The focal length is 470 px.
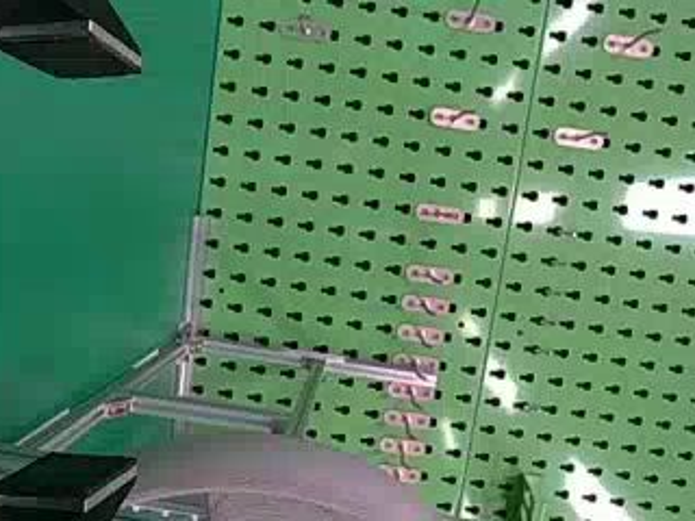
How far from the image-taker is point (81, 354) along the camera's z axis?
20.12 inches

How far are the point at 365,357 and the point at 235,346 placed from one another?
214 millimetres

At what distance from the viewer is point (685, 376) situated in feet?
2.464

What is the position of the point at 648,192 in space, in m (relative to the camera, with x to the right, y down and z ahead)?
(0.484, -0.110, 0.722)

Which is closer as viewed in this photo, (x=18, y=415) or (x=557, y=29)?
(x=18, y=415)

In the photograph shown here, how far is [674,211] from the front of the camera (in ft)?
2.371

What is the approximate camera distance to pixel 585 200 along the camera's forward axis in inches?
28.71

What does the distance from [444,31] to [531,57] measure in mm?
141

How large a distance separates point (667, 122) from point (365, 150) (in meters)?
0.486

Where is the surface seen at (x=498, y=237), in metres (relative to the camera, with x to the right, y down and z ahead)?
(0.245, -0.037, 0.745)

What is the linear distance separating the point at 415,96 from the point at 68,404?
2.012ft

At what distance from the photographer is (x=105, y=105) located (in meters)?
0.492

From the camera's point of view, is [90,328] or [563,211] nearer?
[90,328]

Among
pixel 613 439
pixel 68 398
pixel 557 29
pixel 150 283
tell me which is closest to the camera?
pixel 68 398

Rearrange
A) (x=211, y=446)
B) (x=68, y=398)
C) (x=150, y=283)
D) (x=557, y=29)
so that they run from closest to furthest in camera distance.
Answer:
(x=211, y=446)
(x=68, y=398)
(x=150, y=283)
(x=557, y=29)

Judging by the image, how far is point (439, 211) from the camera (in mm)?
746

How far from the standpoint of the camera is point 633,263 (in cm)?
73.6

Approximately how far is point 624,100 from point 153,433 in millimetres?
891

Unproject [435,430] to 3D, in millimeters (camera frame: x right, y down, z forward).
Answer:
(151, 290, 786)

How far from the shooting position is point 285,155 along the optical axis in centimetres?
75.5

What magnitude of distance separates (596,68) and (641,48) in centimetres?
7.6

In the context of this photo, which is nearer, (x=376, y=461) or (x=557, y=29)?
(x=557, y=29)

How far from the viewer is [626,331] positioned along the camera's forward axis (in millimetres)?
754
